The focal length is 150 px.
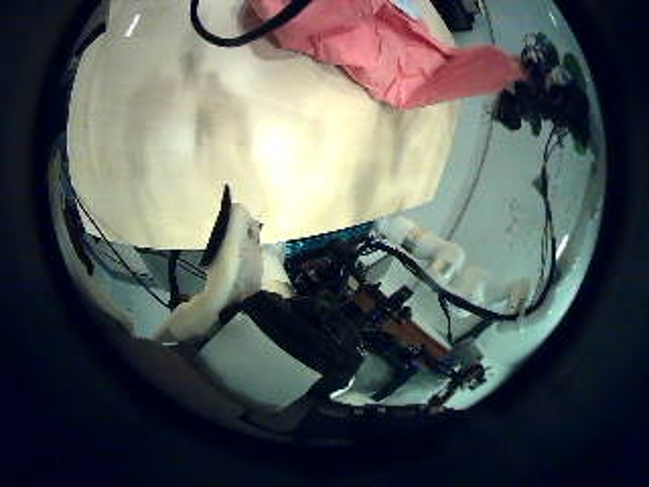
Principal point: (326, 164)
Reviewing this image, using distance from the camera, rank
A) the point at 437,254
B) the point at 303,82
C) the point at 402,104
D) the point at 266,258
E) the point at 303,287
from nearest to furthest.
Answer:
the point at 303,82
the point at 266,258
the point at 402,104
the point at 437,254
the point at 303,287

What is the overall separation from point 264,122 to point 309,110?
0.07 m

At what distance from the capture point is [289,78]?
7.63 inches

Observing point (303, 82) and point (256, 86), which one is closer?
point (256, 86)

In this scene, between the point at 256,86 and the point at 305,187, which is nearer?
the point at 256,86

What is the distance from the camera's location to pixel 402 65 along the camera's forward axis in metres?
0.27

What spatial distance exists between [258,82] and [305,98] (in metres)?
0.07

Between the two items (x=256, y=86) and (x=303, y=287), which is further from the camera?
(x=303, y=287)

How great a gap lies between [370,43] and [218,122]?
265 mm

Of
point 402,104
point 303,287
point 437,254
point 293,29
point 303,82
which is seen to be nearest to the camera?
point 293,29

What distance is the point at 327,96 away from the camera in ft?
0.77

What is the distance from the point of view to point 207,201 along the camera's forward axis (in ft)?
0.61

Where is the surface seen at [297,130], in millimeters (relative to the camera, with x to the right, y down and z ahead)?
(-45, -51, 227)

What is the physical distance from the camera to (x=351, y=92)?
254 mm

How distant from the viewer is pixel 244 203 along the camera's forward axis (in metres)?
0.22

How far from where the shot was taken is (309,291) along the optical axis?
575 mm

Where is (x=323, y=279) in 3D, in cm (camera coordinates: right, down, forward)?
(-1.6, 51.1, 58.5)

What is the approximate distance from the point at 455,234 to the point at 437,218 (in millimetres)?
203

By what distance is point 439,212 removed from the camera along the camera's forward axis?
3.311 ft

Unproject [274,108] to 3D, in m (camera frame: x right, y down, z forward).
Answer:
(-0.072, -0.077, 0.199)

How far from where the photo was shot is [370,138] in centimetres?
31.2

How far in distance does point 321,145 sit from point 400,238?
16.35 inches

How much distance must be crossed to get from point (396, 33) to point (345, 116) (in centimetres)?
21.5
